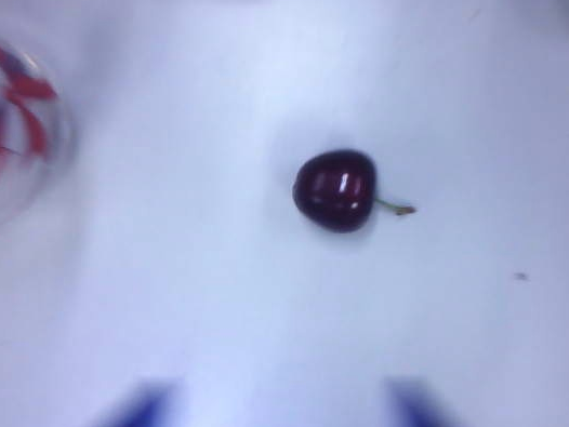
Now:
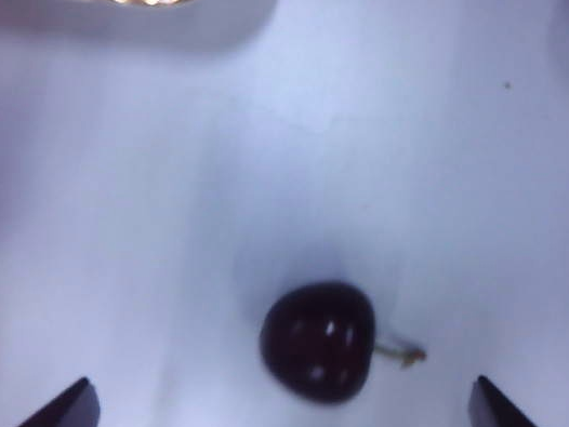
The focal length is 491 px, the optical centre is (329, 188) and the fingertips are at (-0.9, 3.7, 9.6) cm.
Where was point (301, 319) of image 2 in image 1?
[323, 172]
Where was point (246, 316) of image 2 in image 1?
[282, 178]
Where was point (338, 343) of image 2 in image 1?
[350, 186]
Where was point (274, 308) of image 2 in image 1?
[303, 167]
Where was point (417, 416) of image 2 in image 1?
[409, 256]
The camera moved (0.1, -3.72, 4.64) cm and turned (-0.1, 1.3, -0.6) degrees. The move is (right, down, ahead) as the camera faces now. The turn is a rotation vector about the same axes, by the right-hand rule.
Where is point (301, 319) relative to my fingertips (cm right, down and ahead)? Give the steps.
Same point in image 1: (323, 172)
Lens distortion: small
With the camera's turn undone = (323, 172) rotated by (0.1, -1.3, 0.6) degrees = (312, 171)
Parallax in y = 171 − 319 = -148 px
Pixels from centre = 171 − 188 = -17 px
Depth = (focal length × move down − pixels from centre × move ahead) ÷ parallax = (491 × (-3.72) − (-17) × 4.64) ÷ (-148) = (-1826.52 − (-78.88)) ÷ (-148) = -1747.64 ÷ (-148) = 11.8 cm
Right of the camera = (x − centre x) × depth ÷ focal length = (301 − 329) × 11.8 ÷ 491 = -0.7 cm
Down from the camera = (y − centre y) × depth ÷ focal length = (319 − 188) × 11.8 ÷ 491 = 3.1 cm
Offset = (right, down, depth) − fingertips = (-0.7, 3.1, 11.8) − (-0.9, 3.7, 9.6) = (0.2, -0.6, 2.2) cm
Would the fingertips close on that exact spot? no
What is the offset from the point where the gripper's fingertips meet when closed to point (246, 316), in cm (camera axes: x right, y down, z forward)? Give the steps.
Same point in image 1: (282, 178)
Lens distortion: small
With the camera's turn undone = (282, 178) rotated by (0.1, -1.3, 0.6) degrees = (271, 177)
Parallax in y = 177 − 316 = -139 px
Pixels from centre = 177 − 188 = -11 px
Depth = (focal length × move down − pixels from centre × move ahead) ÷ parallax = (491 × (-3.72) − (-11) × 4.64) ÷ (-139) = (-1826.52 − (-51.04)) ÷ (-139) = -1775.48 ÷ (-139) = 12.8 cm
Right of the camera = (x − centre x) × depth ÷ focal length = (246 − 329) × 12.8 ÷ 491 = -2.2 cm
Down from the camera = (y − centre y) × depth ÷ focal length = (316 − 188) × 12.8 ÷ 491 = 3.3 cm
Offset = (right, down, depth) − fingertips = (-2.2, 3.3, 12.8) − (-0.9, 3.7, 9.6) = (-1.3, -0.4, 3.2) cm
Would the fingertips close on that exact spot? no
